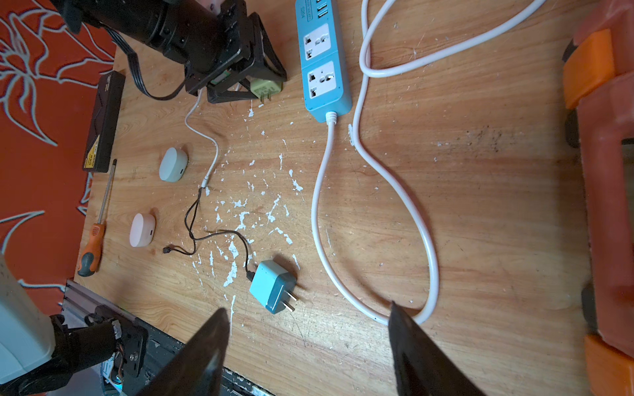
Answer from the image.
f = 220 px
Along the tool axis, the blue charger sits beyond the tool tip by 0.121 metres.
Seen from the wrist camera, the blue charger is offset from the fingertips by 0.045 metres to the left.
